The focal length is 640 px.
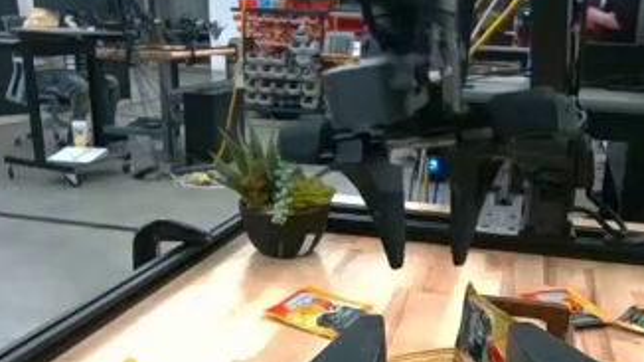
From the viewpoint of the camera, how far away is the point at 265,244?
78.3cm

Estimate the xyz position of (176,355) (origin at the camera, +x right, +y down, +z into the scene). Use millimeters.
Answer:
(-125, 153, 567)

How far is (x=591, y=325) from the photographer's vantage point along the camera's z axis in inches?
23.57

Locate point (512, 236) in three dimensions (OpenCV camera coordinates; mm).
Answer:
(252, 73, 820)

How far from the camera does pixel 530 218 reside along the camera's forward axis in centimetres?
84.6

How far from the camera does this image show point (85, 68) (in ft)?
13.873

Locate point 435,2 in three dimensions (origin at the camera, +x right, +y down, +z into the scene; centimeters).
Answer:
(6.3, -9.7, 35.3)

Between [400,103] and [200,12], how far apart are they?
458.5 cm

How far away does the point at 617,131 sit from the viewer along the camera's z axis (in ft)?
3.872

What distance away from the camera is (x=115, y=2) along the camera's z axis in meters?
4.329

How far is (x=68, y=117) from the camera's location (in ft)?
14.136

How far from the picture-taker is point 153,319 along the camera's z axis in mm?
632

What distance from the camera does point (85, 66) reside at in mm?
4216

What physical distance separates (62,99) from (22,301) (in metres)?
2.384
